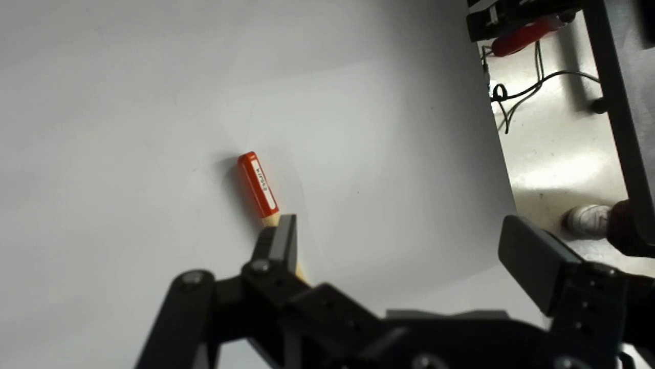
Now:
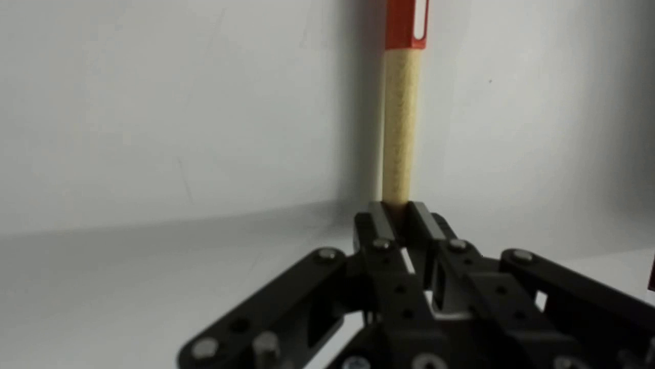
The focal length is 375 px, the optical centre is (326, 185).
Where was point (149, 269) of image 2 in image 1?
hidden
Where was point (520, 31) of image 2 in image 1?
[369, 163]
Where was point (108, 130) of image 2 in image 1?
[161, 287]
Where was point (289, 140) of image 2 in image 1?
hidden
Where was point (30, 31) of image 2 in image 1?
[118, 252]
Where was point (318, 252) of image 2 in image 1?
on the gripper
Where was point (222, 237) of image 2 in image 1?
hidden
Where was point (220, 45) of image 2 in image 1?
[206, 228]
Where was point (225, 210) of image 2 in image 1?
hidden
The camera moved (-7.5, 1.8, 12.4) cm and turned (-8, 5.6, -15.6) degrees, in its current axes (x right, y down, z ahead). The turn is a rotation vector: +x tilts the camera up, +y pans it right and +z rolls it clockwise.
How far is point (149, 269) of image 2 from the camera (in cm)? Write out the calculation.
Same point in image 1: hidden, so can't triangulate
Depth by eye: about 15.1 cm
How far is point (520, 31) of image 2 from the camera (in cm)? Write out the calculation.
Same point in image 1: (369, 163)
Lens distortion: small
With the camera's turn undone = (369, 163) rotated by (8, -5.6, 15.6) degrees = (344, 118)
Parallax in x = 344 - 520 = -176 px
Pixels from centre = 344 - 326 = 18 px
Depth = (focal length * move right - pixels from centre * move ahead) / parallax = (375 * (-7.5) - 18 * 12.4) / (-176) = (-2812.5 - 223.2) / (-176) = -3035.7 / (-176) = 17.2 cm
